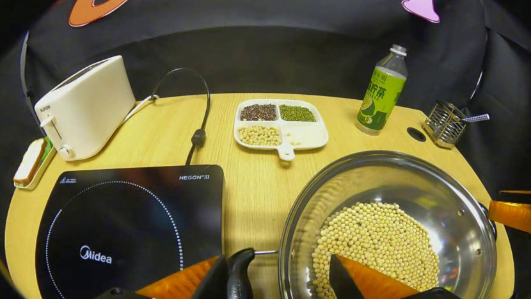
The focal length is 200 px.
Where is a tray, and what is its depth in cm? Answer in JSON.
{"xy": [304, 135], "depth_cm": 33.6}
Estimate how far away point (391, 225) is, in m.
0.231
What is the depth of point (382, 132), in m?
0.395
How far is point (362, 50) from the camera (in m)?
0.454
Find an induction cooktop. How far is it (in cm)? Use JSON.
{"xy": [130, 218], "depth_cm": 15.7}
